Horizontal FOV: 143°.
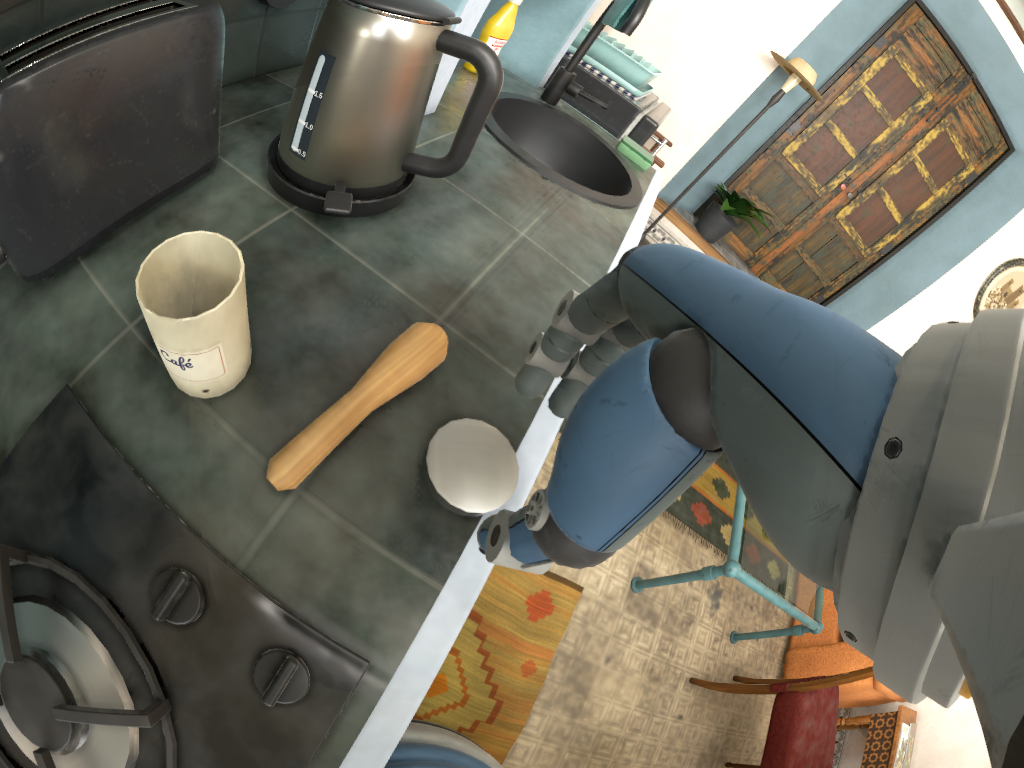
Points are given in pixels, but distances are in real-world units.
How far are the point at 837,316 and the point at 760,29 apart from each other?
254.6cm

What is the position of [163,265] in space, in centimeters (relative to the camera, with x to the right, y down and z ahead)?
(-22.4, -7.6, 19.0)

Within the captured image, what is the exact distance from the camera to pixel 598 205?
0.652 m

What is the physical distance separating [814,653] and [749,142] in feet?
9.290

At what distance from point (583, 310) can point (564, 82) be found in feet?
2.861

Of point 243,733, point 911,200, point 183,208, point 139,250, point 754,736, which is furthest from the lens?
point 911,200

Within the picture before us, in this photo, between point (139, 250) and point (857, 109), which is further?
point (857, 109)

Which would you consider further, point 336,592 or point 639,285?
point 336,592

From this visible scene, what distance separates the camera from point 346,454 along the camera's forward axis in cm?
28.0

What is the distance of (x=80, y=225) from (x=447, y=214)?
401 millimetres

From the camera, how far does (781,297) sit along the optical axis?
0.299 feet

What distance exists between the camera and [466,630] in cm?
95.4

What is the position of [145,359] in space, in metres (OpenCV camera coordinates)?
(-0.281, -0.019, 0.227)

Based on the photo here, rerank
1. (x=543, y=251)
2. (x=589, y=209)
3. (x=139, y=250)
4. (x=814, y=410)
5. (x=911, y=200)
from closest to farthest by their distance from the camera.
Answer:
1. (x=814, y=410)
2. (x=139, y=250)
3. (x=543, y=251)
4. (x=589, y=209)
5. (x=911, y=200)

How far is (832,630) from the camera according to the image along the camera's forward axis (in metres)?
1.279

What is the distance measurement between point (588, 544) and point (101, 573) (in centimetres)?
29.6

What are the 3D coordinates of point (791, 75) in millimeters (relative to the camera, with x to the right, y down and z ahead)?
(1405, -1551, 1309)

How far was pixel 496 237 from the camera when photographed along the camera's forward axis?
0.476 meters

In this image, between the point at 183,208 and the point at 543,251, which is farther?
the point at 543,251

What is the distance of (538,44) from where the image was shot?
2.579ft

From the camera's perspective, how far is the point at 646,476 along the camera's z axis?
0.381ft

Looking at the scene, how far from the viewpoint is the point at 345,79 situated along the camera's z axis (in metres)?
0.265

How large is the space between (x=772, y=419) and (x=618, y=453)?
51 mm
